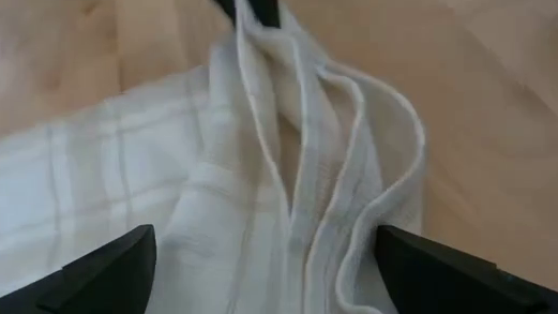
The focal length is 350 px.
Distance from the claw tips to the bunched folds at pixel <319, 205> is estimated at 27 millimeters.
